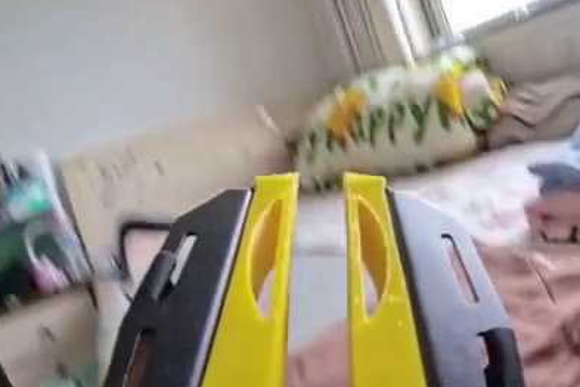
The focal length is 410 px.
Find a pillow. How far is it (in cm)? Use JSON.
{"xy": [427, 115], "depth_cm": 199.1}
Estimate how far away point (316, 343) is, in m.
0.656
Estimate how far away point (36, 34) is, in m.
2.450
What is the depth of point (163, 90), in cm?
283.2
